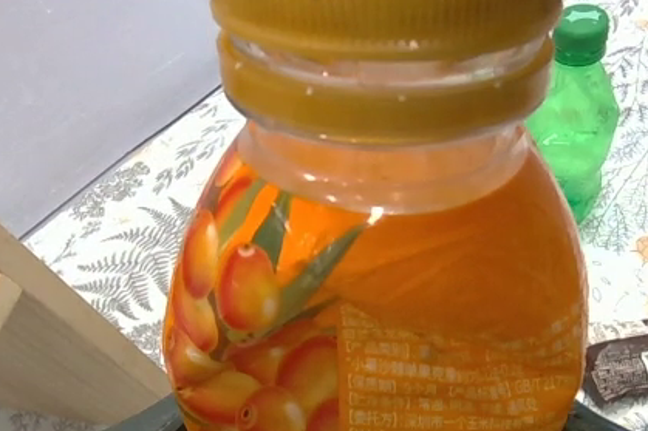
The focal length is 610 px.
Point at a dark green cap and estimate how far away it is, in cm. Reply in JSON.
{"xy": [577, 37], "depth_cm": 32.8}
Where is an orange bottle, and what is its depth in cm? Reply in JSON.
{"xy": [375, 322], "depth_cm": 7.7}
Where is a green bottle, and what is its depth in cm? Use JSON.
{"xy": [574, 122], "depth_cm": 36.5}
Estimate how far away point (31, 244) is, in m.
0.53
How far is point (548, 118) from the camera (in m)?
0.37
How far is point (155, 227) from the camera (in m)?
0.52
